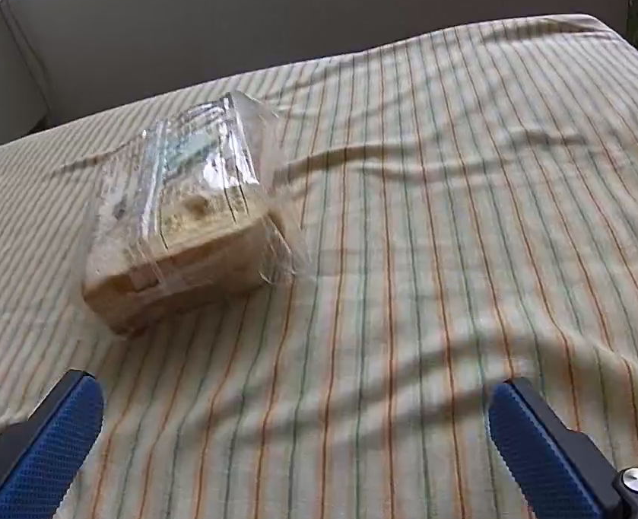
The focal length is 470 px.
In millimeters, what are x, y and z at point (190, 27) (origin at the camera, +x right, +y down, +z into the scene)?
(-200, -367, 659)

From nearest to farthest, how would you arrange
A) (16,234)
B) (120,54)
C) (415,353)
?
(415,353)
(16,234)
(120,54)

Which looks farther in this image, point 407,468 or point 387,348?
point 387,348

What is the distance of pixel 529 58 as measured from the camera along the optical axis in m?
0.255

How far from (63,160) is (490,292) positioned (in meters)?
0.290

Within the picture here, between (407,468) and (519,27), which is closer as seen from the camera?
(407,468)

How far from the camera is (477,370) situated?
5.15 inches

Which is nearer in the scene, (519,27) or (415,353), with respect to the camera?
(415,353)

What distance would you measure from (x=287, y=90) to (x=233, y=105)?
0.277ft

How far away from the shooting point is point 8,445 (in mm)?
70

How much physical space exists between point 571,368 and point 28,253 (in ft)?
0.851

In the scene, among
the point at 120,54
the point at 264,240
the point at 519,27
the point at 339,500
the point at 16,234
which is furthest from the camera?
the point at 120,54

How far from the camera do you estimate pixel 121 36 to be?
2.198 feet

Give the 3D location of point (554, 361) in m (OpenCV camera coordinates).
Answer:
(0.070, 0.031, 0.125)

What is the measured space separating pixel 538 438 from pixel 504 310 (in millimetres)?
65

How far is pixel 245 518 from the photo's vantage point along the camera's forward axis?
0.114 meters

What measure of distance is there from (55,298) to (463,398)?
18.0 cm

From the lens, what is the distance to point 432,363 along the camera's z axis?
13.6cm

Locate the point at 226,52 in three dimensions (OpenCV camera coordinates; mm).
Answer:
(-144, -331, 687)

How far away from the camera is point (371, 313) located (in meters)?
0.156

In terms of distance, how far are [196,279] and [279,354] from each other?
0.126ft

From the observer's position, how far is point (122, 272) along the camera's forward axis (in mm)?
153

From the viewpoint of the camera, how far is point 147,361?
0.161 m
